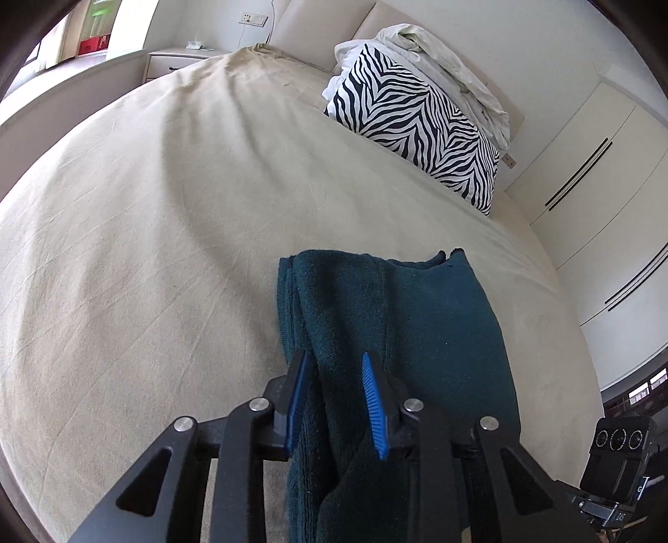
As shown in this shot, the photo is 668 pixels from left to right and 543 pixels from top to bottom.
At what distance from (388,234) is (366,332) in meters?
0.18

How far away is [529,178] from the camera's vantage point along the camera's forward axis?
5.512ft

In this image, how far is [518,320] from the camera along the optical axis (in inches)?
15.47

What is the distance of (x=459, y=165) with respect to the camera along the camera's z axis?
0.61 meters

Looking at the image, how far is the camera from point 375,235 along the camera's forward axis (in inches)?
11.42

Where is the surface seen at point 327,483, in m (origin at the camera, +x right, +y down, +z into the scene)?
(-0.004, 0.091, 0.096)

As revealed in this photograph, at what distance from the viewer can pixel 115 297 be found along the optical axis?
0.384 ft

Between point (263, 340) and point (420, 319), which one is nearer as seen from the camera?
point (263, 340)

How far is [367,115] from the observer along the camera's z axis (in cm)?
51.3

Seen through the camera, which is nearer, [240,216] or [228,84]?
[240,216]

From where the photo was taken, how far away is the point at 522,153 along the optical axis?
1.58 m

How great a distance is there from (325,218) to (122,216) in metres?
0.20

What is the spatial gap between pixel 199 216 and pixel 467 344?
0.24m

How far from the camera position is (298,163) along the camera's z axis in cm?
30.4

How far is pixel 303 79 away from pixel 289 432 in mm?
1033

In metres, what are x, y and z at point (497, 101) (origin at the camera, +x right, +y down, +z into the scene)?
(0.586, -0.680, 0.595)

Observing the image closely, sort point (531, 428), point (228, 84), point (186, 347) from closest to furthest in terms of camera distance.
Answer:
point (186, 347), point (531, 428), point (228, 84)
